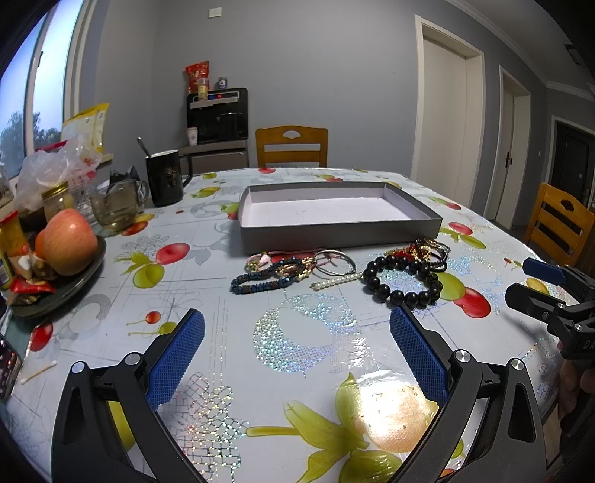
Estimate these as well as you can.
Depth of the desk @ x=111, y=327 from the viewer (cm)? Just the number. 15.6
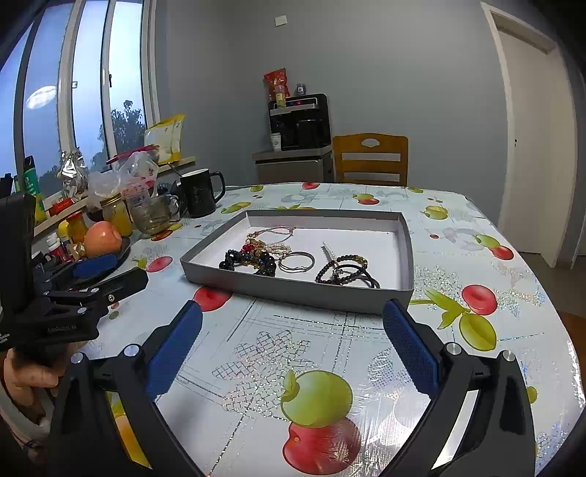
Depth of the shallow grey tray @ x=293, y=289 from the viewer (cm)? Just the number. 22.7
